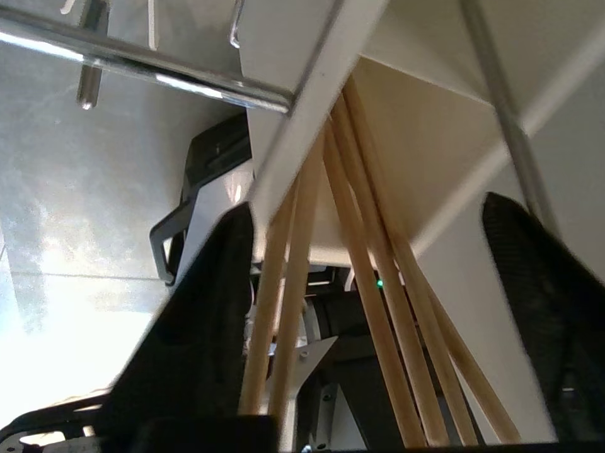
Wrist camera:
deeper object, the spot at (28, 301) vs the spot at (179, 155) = The spot at (28, 301).
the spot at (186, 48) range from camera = 26.5 inches.
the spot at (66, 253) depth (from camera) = 39.2 inches.
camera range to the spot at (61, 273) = 41.1 inches.
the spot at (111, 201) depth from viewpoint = 35.4 inches.
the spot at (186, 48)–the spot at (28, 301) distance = 32.3 inches.
